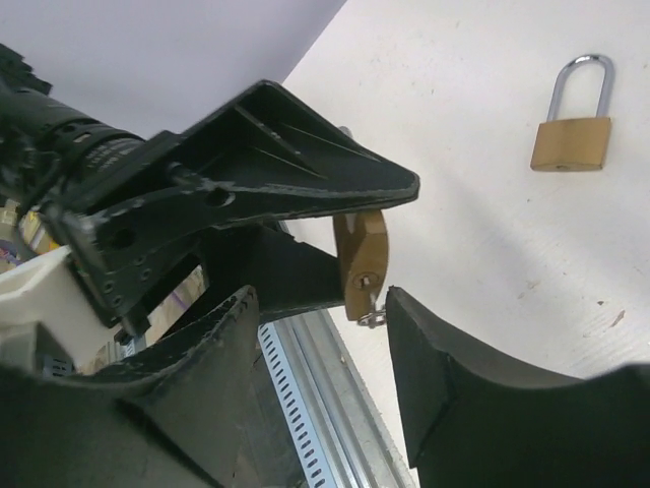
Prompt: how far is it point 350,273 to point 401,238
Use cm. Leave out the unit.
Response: 30.2

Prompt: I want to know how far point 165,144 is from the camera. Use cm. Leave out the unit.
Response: 13.6

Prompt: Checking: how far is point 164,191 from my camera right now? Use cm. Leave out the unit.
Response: 12.5

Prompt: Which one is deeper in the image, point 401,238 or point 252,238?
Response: point 401,238

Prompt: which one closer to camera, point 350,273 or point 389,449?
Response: point 350,273

